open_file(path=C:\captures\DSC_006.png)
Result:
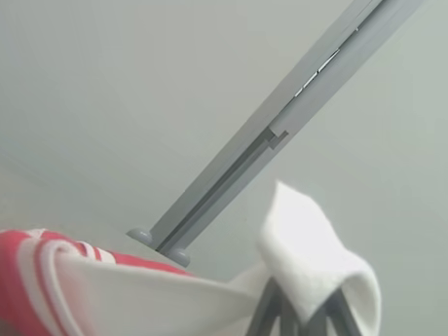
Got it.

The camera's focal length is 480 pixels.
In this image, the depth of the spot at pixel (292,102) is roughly 705 mm.
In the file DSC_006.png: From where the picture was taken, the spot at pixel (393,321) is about 932 mm away.
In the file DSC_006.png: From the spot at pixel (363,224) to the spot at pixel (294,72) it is 305 mm.
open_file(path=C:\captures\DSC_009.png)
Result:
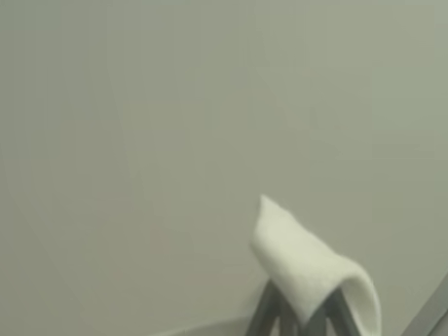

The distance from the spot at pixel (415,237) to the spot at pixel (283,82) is 181 mm.
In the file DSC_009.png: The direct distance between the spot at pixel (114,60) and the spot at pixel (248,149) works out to 112 mm.
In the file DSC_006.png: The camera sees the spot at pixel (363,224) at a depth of 822 mm.
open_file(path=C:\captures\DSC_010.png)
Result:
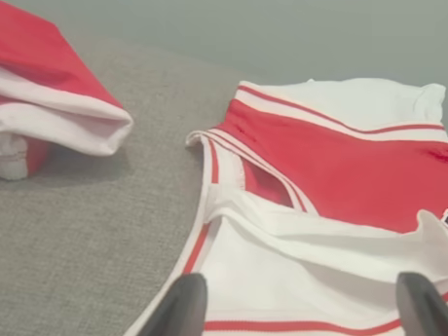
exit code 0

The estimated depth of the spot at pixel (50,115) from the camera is 228 mm.
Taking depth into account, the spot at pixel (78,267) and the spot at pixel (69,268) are 3 mm apart.
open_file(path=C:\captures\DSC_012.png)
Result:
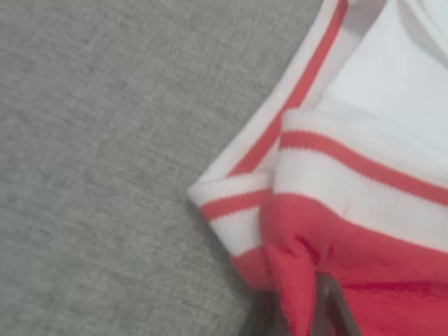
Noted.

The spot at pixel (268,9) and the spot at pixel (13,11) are 63 mm apart.
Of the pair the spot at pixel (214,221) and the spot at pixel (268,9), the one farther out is the spot at pixel (268,9).
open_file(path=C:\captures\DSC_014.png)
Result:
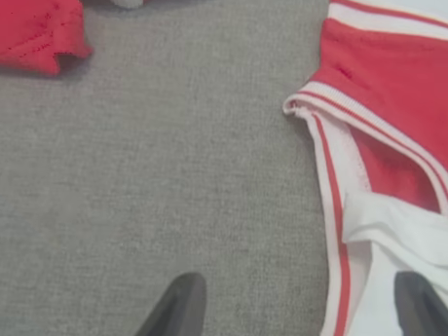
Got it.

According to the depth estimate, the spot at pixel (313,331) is 168 mm from the camera.
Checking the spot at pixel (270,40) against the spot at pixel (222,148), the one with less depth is the spot at pixel (222,148).
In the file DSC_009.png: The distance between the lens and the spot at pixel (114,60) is 359 mm.
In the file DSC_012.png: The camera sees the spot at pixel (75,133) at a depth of 105 mm.
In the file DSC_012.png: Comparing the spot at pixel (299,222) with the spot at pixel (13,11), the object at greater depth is the spot at pixel (13,11).
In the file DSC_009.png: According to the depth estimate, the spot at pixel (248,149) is 380 mm from the camera.
